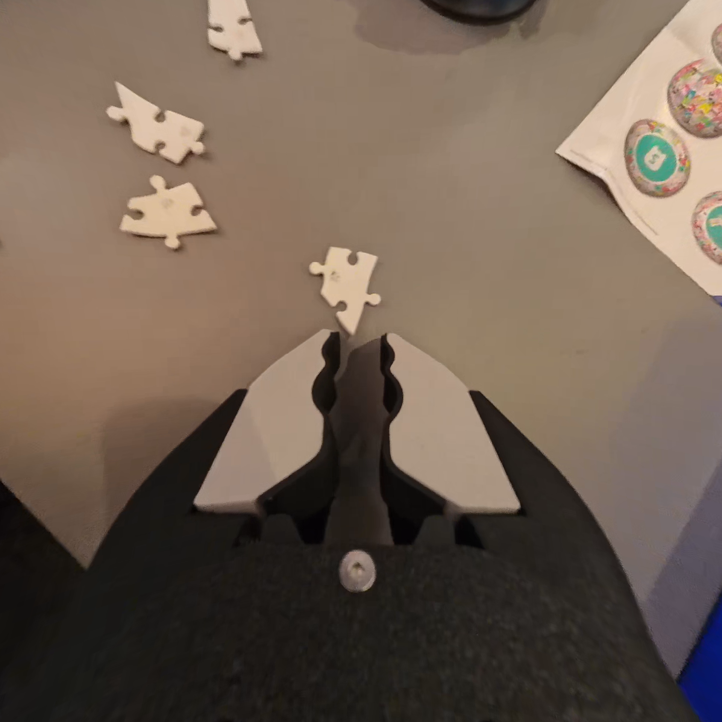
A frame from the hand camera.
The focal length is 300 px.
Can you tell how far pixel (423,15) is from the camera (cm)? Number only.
16.7

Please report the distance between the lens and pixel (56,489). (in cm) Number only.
12.7

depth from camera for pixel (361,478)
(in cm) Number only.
14.1

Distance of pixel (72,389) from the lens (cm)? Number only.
13.2

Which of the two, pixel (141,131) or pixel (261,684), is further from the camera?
pixel (141,131)

